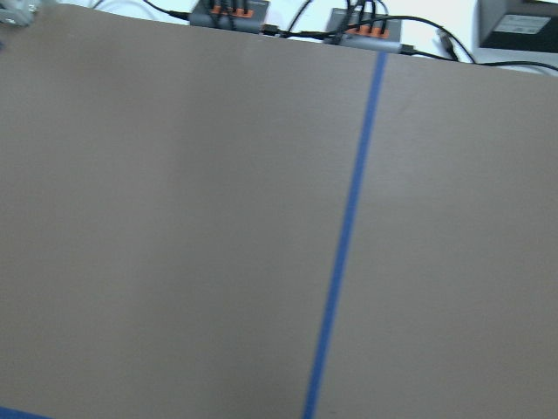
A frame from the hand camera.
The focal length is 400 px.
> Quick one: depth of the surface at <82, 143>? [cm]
39.9 centimeters
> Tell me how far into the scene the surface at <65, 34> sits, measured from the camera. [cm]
42.3 centimeters
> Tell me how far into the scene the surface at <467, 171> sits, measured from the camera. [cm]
38.1 centimeters
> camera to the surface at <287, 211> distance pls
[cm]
37.9 centimeters
